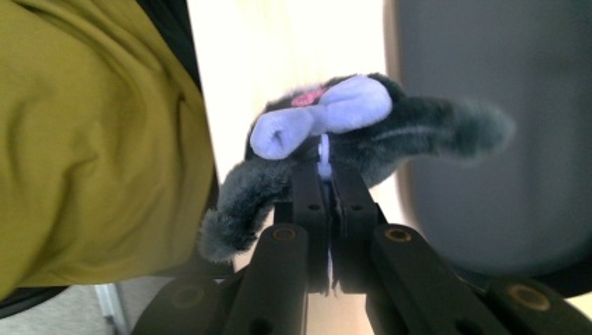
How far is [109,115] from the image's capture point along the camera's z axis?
0.295 meters

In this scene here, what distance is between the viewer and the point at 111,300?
132.1 centimetres

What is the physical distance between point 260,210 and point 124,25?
1.016ft

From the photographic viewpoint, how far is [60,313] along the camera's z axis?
56.72 inches

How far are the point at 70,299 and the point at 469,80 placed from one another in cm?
180.6

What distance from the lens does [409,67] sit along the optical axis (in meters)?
0.227

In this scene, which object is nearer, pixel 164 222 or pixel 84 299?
pixel 164 222

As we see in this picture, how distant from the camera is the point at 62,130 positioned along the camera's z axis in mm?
283

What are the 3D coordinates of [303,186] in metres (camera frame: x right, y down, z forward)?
(0.003, 0.005, 0.092)

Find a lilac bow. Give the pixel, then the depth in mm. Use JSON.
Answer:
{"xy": [328, 113], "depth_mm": 97}

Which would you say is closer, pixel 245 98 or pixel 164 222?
pixel 245 98

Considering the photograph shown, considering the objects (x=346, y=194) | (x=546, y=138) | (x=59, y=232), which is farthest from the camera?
(x=59, y=232)

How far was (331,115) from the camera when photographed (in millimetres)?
96

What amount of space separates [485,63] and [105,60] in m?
0.338

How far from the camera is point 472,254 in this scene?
0.245 m

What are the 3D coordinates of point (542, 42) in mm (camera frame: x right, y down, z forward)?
(172, -87, 209)

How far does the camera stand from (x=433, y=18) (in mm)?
217

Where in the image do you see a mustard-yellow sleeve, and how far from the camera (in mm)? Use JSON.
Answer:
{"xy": [90, 140], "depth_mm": 288}

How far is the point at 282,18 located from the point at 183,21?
0.153m
